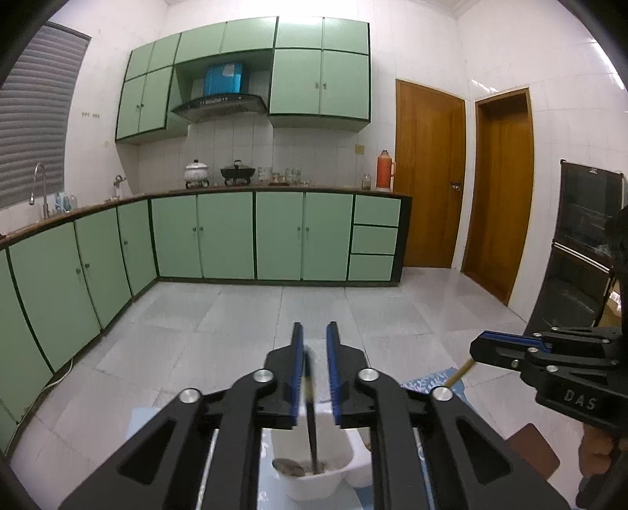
**Question:** I'd like the distance from the camera to the spot at column 437, row 206. Report lengths in m. Reply in plain English.
**Answer:** The depth of the spot at column 437, row 206 is 2.30 meters.

**Question:** Which is further into the scene, the spot at column 389, row 257 or the spot at column 271, row 116? Reply in plain English.
**Answer:** Given the spot at column 389, row 257 and the spot at column 271, row 116, the farther one from the lens is the spot at column 389, row 257.

**Question:** what depth is the spot at column 491, row 138 at
Report lengths in m. Reply in plain English.
**Answer:** The depth at the spot at column 491, row 138 is 1.82 meters.

**Question:** I'd like the distance from the camera to the spot at column 205, row 242. Report lengths in m. Reply in plain English.
**Answer:** The spot at column 205, row 242 sits 1.78 meters from the camera.

**Question:** From the camera, how far is the spot at column 369, row 226? Report lengths in m. Reply in plain English.
**Answer:** The spot at column 369, row 226 sits 1.79 meters from the camera.

